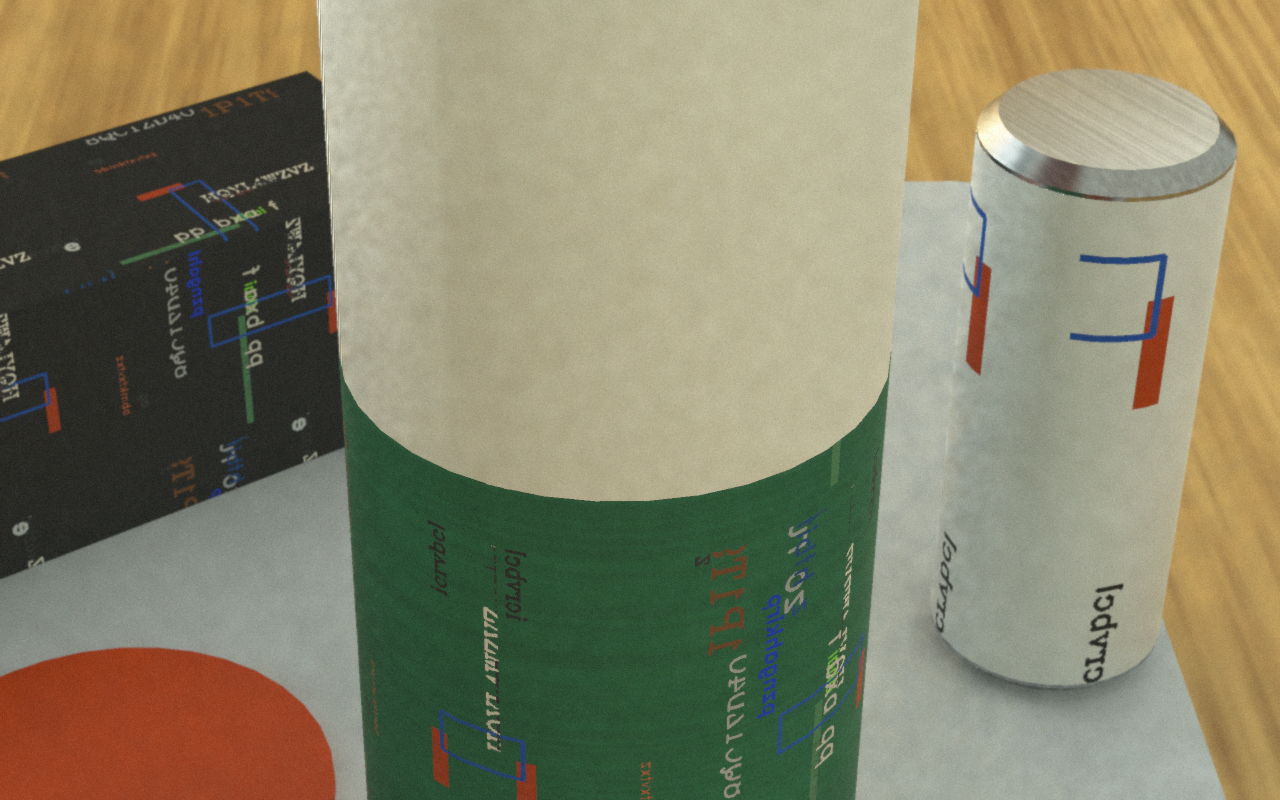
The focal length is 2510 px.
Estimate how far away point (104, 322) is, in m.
0.58
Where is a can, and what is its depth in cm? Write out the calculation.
Location: (1076, 372)
Edge pixels: (1019, 685), (1118, 71)
Size in the image = √((1118 − 1019)² + (685 − 71)²) = 622 px
True size ≈ 13.9 cm
Distance = focal length × true size ÷ size in the image = 2510 × 13.9 ÷ 622 = 56.1 cm
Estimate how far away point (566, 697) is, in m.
0.39
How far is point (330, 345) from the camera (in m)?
0.63
